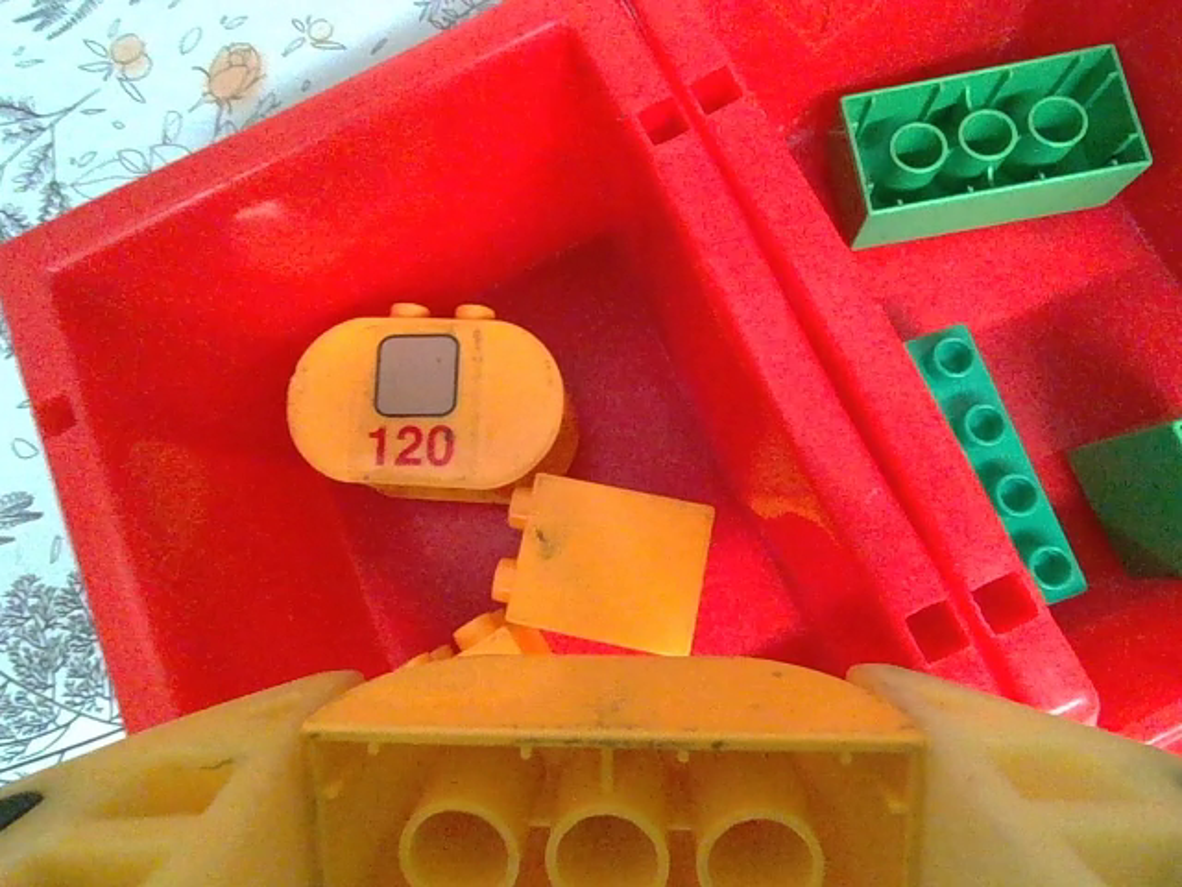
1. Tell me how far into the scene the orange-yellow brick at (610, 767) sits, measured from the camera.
It's 70mm away.
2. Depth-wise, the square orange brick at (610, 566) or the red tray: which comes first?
The red tray, by the look of it.
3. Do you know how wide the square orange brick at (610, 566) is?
The square orange brick at (610, 566): about 38mm.
